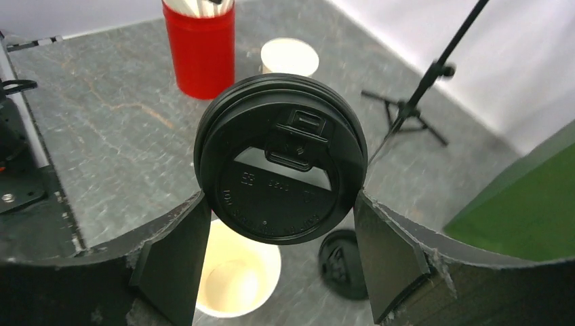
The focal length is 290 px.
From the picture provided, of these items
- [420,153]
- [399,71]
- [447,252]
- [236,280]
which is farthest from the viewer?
[399,71]

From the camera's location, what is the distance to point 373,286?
115 millimetres

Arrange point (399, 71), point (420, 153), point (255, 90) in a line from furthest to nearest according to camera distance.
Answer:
1. point (399, 71)
2. point (420, 153)
3. point (255, 90)

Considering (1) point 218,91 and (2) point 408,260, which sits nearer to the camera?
(2) point 408,260

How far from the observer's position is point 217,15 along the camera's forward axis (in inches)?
16.03

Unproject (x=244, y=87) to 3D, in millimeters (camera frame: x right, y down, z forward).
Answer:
(-18, -33, 129)

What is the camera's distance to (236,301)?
13.51 inches

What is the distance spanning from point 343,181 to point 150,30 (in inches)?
24.62

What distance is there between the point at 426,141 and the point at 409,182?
10.9 cm

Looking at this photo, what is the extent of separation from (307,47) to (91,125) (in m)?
0.359

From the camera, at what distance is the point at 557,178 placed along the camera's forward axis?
29.4 cm

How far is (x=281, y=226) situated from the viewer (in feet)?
0.487

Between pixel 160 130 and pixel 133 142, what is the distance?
0.142ft

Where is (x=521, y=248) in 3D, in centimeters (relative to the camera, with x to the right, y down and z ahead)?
(28.8, 10.4, 35.5)

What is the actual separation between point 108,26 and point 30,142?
35.3 cm

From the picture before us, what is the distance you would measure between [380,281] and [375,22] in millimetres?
765

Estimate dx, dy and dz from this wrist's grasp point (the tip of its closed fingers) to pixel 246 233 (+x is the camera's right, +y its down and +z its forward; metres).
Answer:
(-0.019, 0.019, 0.001)

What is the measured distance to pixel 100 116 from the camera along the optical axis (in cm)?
46.3

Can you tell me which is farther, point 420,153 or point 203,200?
point 420,153

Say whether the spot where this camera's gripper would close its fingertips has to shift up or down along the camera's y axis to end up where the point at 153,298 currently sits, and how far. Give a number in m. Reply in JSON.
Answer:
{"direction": "down", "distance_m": 0.021}

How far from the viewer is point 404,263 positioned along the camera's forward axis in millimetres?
86

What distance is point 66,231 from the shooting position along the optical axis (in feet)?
1.173

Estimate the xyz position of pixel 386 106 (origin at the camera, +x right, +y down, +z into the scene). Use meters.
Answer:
(0.186, -0.105, 0.539)

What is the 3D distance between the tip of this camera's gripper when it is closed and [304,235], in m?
0.023

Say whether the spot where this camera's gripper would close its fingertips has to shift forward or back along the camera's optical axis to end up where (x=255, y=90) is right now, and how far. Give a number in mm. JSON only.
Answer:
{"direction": "back", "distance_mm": 22}

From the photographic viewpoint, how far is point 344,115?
0.437 feet

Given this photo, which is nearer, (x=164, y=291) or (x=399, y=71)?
(x=164, y=291)
